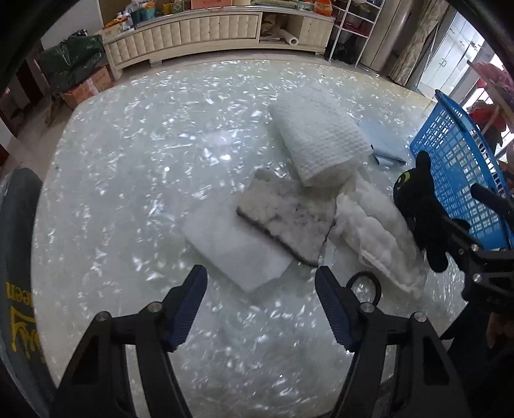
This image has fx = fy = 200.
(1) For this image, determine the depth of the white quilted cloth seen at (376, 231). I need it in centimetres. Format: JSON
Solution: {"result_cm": 17.9}
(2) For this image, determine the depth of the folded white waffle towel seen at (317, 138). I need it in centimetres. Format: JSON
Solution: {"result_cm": 19.1}
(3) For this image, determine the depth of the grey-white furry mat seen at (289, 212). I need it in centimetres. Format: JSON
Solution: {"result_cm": 19.0}
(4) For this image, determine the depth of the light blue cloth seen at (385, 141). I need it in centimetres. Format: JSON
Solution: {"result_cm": 26.3}
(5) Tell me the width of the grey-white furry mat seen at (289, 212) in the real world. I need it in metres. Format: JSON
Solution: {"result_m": 0.096}
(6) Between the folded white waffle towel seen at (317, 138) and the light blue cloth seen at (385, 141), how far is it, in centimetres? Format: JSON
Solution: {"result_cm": 17.1}
